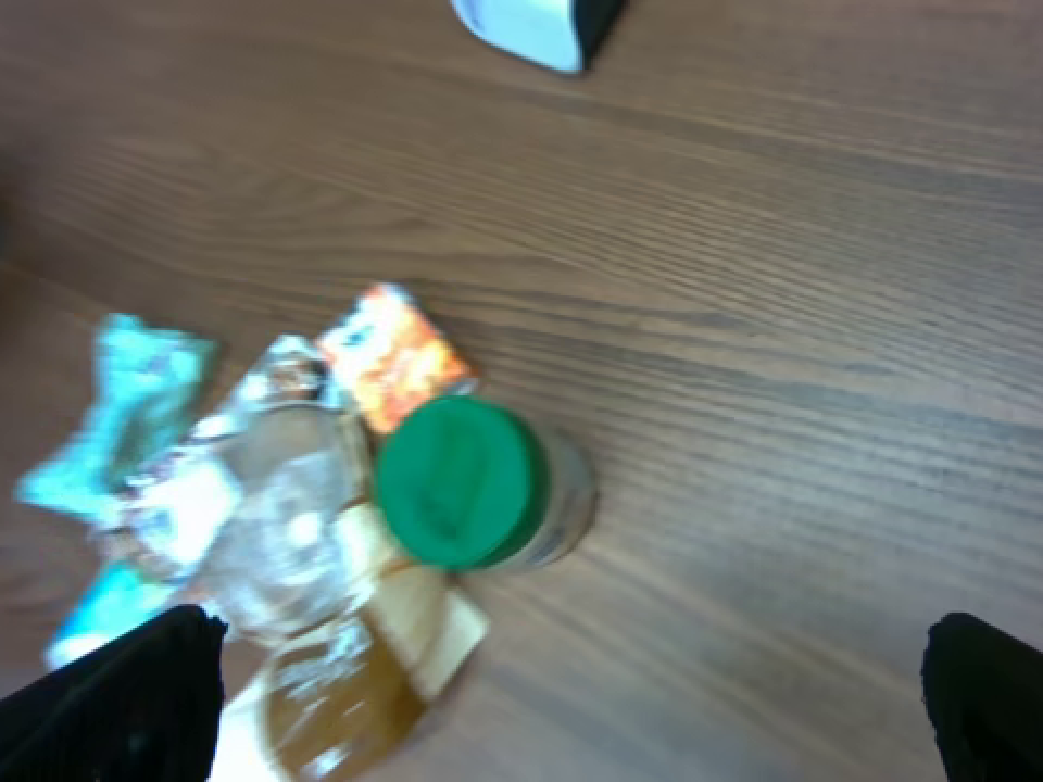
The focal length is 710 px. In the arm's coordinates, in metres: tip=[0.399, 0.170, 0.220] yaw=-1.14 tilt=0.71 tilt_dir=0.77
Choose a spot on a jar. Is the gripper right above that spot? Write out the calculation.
Jar: pixel (487, 485)
Going straight down, the gripper lands at: (732, 584)
Offset right in the image ≈ -0.081 m
Offset up in the image ≈ 0.037 m
Image right, in the arm's axes = (cos(yaw), sin(yaw)) = (cos(-1.14), sin(-1.14)) = (0.418, -0.909)
Image up, in the arm's axes = (-sin(yaw), cos(yaw)) = (0.909, 0.418)
Move = offset right * image right + offset up * image up = -0.081 * (0.418, -0.909) + 0.037 * (0.909, 0.418) = (0.000, 0.089) m
Target = tip + move = (0.399, 0.170) + (0.000, 0.089) = (0.399, 0.259) m
Distance to move = sqrt(0.000^2 + 0.089^2) = 0.089 m
Lined up (within 0.02 m)? 0.089 >= 0.02, so no
